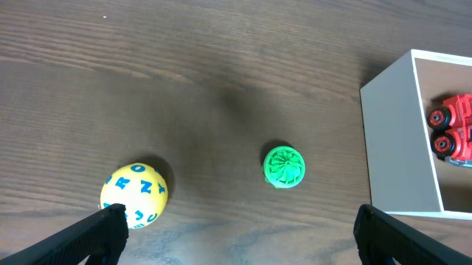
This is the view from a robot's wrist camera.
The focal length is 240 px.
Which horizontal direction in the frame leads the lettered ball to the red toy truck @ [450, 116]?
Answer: right
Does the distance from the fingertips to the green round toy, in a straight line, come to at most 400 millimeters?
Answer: yes
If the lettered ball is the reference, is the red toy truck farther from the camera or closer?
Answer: farther
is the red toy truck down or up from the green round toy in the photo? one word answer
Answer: up
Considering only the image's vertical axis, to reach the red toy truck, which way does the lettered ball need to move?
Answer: up
